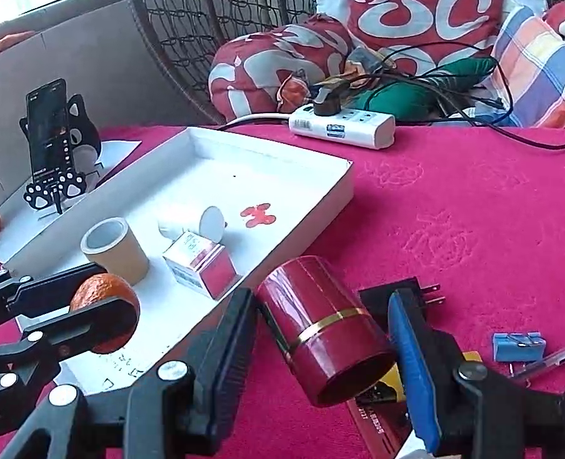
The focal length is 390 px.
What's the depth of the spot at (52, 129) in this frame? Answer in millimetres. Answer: 473 mm.
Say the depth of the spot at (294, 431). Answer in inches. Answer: 8.3 in.
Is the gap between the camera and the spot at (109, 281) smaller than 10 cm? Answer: No.
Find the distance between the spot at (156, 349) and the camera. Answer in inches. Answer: 11.0 in.
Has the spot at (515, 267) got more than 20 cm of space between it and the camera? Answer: Yes.
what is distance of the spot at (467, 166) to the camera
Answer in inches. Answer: 14.6 in.
